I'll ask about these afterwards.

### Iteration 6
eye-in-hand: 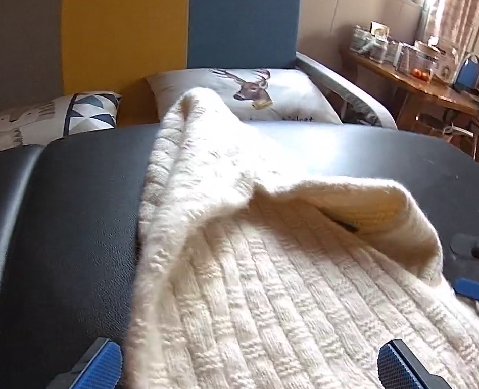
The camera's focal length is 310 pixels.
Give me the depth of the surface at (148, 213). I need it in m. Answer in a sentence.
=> The z-distance from the camera to the surface at (148, 213) is 0.26 m.
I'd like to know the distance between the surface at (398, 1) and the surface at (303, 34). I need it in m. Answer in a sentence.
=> The surface at (303, 34) lies at a distance from the surface at (398, 1) of about 0.61 m.

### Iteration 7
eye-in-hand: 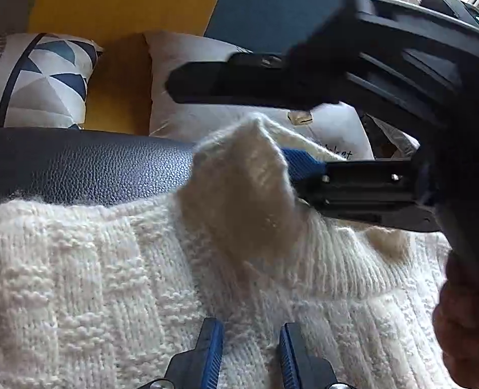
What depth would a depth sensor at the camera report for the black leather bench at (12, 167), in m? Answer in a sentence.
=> From the viewpoint of this photo, the black leather bench at (12, 167) is 0.14 m away.
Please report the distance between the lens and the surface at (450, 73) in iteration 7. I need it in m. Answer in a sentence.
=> Measured from the camera, the surface at (450, 73) in iteration 7 is 0.07 m away.
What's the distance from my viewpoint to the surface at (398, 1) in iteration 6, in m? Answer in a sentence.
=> The distance between the lens and the surface at (398, 1) in iteration 6 is 1.24 m.
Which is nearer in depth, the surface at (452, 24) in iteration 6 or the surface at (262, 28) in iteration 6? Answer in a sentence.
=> Between the surface at (452, 24) in iteration 6 and the surface at (262, 28) in iteration 6, the one that comes first in depth is the surface at (262, 28) in iteration 6.
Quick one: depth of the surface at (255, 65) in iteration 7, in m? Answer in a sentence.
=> The surface at (255, 65) in iteration 7 lies at roughly 0.10 m from the camera.
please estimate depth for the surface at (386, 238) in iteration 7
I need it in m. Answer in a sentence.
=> Relative to the camera, the surface at (386, 238) in iteration 7 sits at a depth of 0.20 m.
